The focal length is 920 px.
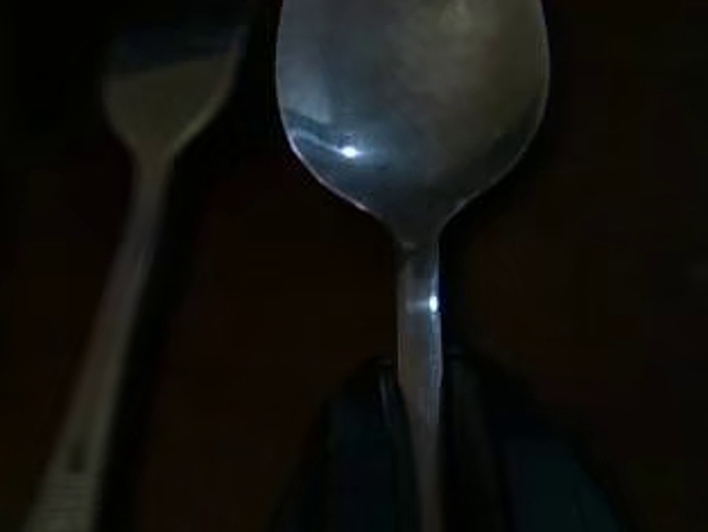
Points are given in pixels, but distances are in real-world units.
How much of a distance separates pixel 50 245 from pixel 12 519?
4.2cm

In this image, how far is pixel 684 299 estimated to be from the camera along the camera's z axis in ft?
0.366

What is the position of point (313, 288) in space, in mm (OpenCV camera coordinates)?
(-6, 3, 123)

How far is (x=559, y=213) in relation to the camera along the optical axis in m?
0.122

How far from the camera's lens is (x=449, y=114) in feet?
0.372

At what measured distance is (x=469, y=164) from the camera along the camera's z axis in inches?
4.42

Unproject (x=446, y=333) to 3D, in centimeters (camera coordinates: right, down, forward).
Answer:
(1.1, 0.8, 11.3)

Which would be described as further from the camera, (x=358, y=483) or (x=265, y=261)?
(x=265, y=261)

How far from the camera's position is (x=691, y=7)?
135 mm

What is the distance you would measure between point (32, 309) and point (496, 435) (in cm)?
7.4

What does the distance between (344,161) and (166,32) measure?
45 millimetres

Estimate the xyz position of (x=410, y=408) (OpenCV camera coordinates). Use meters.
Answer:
(0.006, 0.015, 0.100)

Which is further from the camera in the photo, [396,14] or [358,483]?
[396,14]

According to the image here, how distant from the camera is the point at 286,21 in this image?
0.405 feet

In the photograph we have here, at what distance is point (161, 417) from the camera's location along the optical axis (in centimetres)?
11.5

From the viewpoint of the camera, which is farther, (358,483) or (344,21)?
(344,21)

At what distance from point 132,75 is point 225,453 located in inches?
2.39

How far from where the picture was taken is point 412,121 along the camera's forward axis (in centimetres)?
11.4

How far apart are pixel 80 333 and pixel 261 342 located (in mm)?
27

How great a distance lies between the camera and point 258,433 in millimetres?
112
